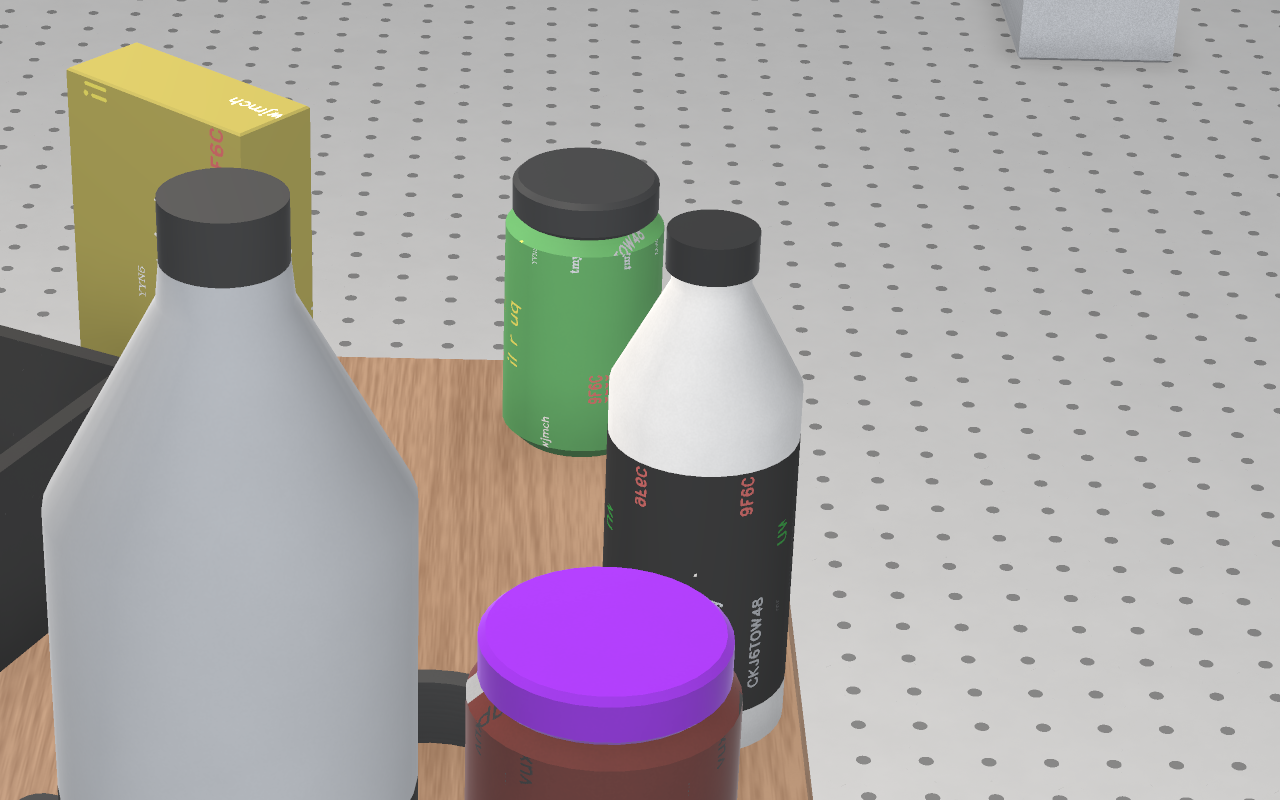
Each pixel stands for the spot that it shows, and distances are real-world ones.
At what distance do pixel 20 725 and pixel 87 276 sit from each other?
0.185 meters

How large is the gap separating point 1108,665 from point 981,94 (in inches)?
46.00

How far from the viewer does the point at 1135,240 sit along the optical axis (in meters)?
3.327

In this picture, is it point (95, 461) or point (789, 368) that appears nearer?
point (95, 461)

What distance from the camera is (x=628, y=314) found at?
124.0 cm

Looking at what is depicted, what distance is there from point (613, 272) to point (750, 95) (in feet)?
7.932

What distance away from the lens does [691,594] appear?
895 mm

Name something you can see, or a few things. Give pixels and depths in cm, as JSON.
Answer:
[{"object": "bottle", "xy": [711, 448], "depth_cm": 103.8}]

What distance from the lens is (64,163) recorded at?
3402 mm

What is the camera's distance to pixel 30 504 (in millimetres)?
1115

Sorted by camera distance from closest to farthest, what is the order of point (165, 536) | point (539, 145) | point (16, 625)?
point (165, 536), point (16, 625), point (539, 145)

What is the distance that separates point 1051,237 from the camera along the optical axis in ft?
10.913

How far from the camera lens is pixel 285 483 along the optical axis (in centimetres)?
73.5

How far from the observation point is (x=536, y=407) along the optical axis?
1258mm

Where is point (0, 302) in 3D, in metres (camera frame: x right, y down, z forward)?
(-0.608, -0.093, 3.116)

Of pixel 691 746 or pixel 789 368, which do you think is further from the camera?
pixel 789 368

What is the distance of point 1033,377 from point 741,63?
2.576 feet

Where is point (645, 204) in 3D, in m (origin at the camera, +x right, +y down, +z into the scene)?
(0.002, -0.073, 1.227)
